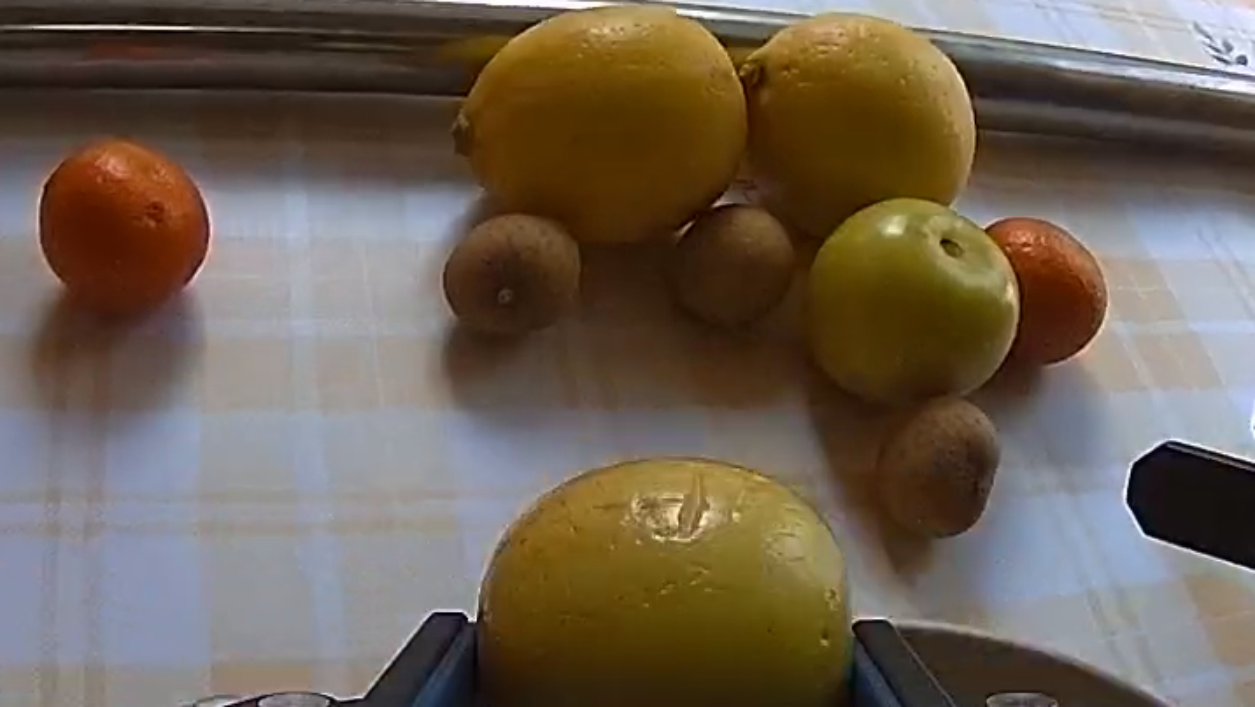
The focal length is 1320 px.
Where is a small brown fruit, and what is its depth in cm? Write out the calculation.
Position in the image: (516, 269)
Endpoints: (444, 275), (579, 275)
Apparent span = 579 - 444 = 135 px
True span ~ 2.8 cm
Depth = focal length * true span / apparent span = 1320 * 2.8 / 135 = 27.4 cm
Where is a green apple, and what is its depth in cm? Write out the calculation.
Position in the image: (905, 293)
Endpoints: (807, 301), (1017, 301)
Apparent span = 1017 - 807 = 210 px
True span ~ 4.6 cm
Depth = focal length * true span / apparent span = 1320 * 4.6 / 210 = 28.9 cm
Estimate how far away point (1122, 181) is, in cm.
39.1
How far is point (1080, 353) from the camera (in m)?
0.33
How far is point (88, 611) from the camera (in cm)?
21.2
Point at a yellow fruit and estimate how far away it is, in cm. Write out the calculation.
Position in the image: (603, 118)
Endpoints: (456, 124), (744, 124)
Apparent span = 744 - 456 = 288 px
True span ~ 6.3 cm
Depth = focal length * true span / apparent span = 1320 * 6.3 / 288 = 28.9 cm
